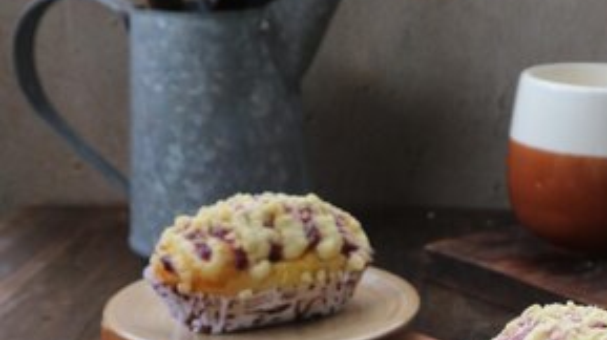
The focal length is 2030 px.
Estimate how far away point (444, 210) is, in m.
1.140
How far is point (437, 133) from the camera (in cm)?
112.5
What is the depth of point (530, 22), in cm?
109.0
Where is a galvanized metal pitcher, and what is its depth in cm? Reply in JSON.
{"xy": [198, 97], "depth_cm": 95.3}
